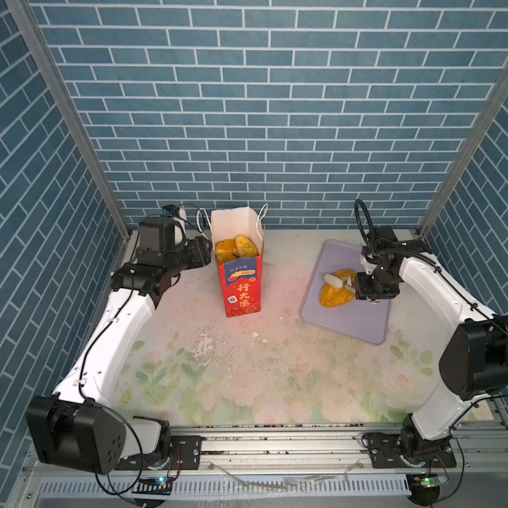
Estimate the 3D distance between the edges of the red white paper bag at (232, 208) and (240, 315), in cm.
33.1
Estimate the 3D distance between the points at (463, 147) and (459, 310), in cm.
74.3
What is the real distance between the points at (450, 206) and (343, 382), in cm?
73.4
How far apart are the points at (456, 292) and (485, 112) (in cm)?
68.7
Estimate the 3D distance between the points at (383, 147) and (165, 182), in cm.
75.4
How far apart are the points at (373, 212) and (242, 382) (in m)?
0.796
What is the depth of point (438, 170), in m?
1.082
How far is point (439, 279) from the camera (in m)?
0.561
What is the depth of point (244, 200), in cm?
117.9
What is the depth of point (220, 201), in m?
1.184
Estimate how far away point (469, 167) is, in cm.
102.4
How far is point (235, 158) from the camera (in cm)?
104.6
